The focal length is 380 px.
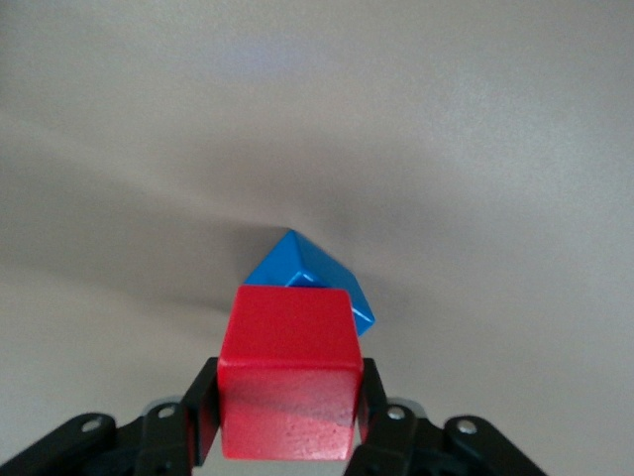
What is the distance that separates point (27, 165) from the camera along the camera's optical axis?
18.0cm

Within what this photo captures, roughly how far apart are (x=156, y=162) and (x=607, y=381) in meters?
0.37

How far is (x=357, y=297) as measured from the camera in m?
0.20

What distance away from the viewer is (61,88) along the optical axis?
6.69 inches

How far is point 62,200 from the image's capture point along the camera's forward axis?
189 millimetres

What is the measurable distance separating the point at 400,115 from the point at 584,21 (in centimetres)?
10.3

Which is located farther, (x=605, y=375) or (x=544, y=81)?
(x=605, y=375)

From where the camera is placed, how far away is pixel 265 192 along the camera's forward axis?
0.20 meters

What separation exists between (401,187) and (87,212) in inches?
6.50

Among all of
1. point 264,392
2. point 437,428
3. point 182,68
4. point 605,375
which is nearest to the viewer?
point 437,428

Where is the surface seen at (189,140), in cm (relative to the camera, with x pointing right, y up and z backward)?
(-6.3, 4.8, -18.7)

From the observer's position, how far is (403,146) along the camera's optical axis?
203 millimetres

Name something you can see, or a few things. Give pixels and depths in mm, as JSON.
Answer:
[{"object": "red block", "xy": [286, 382], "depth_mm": 134}, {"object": "blue cube", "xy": [309, 267], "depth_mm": 180}]

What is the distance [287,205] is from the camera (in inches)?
8.15

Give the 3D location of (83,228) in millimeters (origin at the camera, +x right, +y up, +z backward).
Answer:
(-122, 6, -196)

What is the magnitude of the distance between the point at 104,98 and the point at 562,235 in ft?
0.88

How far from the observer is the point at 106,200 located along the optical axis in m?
0.19

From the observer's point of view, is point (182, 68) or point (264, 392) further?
point (182, 68)
